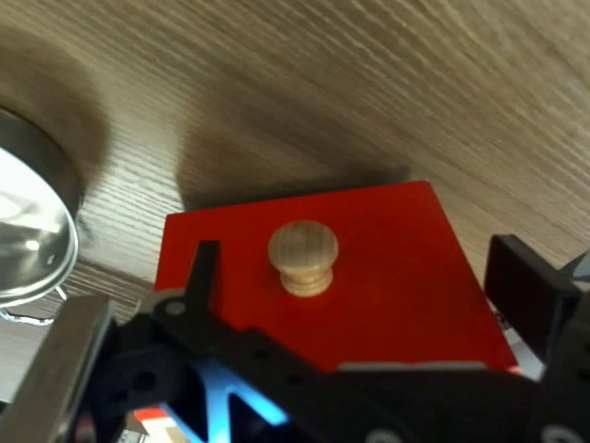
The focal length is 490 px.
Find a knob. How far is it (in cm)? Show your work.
Position in the image: (303, 253)
Opposite edges: (303, 220), (303, 297)
Size in the image = 297 − 220 = 77 px
Physical size ≈ 2.7 cm
Distance from the camera = focal length × physical size / size in the image = 490 × 2.7 / 77 = 17.2 cm
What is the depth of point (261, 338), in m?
0.10
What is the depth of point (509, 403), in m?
0.09
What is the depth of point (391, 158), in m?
0.22
